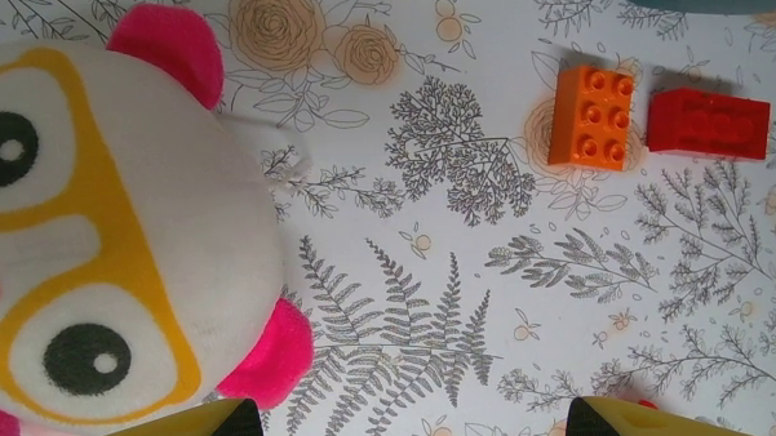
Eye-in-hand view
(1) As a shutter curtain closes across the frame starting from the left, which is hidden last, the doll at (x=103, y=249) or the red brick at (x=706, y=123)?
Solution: the red brick
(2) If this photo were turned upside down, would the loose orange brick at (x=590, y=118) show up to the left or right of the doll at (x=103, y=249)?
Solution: left
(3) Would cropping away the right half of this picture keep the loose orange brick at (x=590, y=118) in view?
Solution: no
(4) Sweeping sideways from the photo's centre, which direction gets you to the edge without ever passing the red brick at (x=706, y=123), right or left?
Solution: left
